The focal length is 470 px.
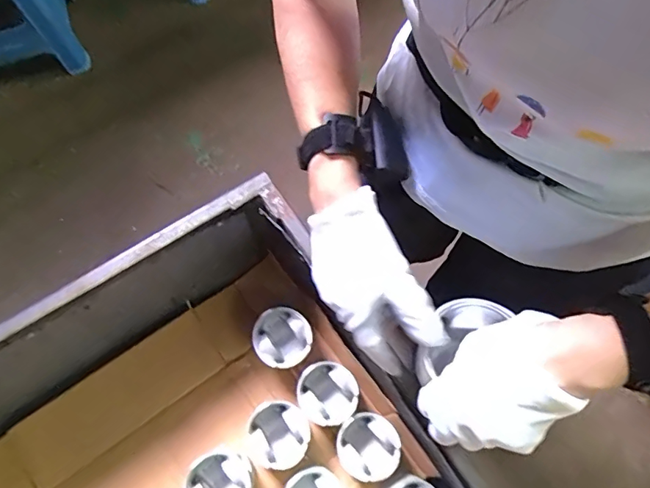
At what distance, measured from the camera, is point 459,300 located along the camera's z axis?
0.430 m

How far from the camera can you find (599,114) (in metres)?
0.237

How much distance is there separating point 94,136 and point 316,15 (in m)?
1.292

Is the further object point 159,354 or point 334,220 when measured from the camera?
point 159,354

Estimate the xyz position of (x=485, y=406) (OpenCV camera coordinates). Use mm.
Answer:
(118, 119, 348)

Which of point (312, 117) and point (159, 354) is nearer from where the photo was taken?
point (312, 117)

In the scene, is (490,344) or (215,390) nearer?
(490,344)

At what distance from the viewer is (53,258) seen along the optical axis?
4.350 feet

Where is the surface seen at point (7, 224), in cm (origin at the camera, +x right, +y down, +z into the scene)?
(-84.3, -5.2, 125.3)

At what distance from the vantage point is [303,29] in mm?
400

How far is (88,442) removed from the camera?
2.448ft

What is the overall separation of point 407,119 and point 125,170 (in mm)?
1262

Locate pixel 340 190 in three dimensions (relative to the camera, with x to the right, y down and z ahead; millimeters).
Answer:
(13, -46, 406)

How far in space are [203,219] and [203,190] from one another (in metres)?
0.780

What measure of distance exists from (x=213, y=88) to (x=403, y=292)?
4.981 ft

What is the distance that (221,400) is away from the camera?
76.3cm

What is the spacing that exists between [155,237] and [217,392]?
303mm

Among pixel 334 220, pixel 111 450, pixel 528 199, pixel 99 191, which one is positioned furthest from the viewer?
pixel 99 191

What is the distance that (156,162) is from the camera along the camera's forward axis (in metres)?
1.537

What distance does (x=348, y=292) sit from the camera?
0.405 meters

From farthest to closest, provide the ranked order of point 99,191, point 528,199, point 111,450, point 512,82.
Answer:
point 99,191 → point 111,450 → point 528,199 → point 512,82

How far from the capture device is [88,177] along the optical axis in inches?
55.21

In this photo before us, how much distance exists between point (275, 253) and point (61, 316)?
310 millimetres
